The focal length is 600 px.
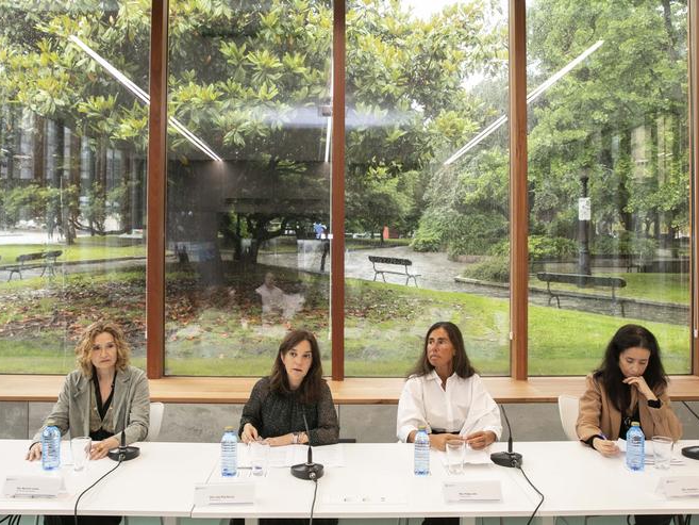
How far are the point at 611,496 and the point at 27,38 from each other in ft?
15.6

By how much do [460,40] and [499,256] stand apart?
5.44ft

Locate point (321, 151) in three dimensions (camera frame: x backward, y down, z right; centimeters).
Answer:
(-453, -84, -21)

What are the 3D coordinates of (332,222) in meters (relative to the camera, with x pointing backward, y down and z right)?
(-4.48, -0.30, -0.13)

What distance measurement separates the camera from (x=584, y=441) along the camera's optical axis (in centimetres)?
282

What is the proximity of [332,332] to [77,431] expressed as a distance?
2007 millimetres

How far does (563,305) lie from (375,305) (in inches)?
56.9

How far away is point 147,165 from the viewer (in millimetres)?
4469

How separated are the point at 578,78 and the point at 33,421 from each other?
4.55m

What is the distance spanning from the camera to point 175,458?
2.57 meters

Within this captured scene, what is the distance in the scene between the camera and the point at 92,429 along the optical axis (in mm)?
2950

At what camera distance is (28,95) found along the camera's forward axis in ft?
14.6

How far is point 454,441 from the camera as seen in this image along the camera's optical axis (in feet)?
8.33

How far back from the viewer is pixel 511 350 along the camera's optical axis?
4597mm

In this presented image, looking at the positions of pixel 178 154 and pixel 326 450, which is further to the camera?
pixel 178 154

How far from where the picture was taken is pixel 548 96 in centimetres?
462

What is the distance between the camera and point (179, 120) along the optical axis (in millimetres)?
4503

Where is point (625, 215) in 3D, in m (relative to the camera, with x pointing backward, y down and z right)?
(-4.66, -0.36, 2.11)

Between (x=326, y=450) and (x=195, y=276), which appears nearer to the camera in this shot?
(x=326, y=450)

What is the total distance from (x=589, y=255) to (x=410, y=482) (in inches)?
118
